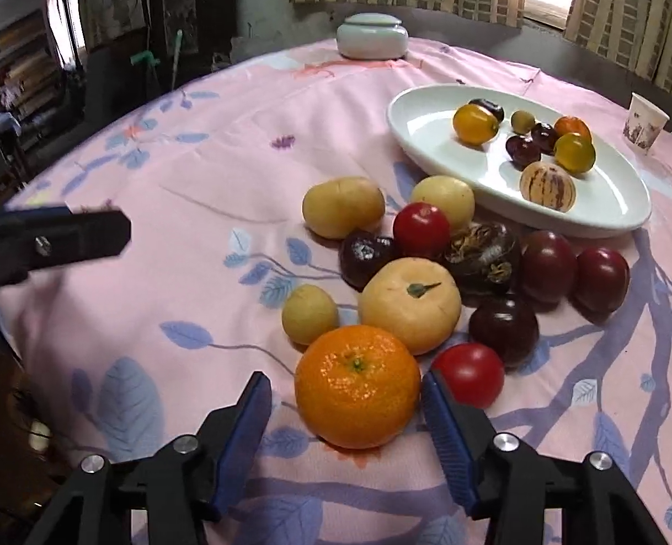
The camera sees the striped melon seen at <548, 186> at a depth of 0.187 m.
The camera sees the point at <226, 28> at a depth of 1.318 m.
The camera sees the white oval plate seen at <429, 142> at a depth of 0.279 m.
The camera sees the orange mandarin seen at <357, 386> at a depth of 0.104 m.
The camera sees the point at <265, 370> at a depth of 0.141 m.
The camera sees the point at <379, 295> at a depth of 0.141 m.
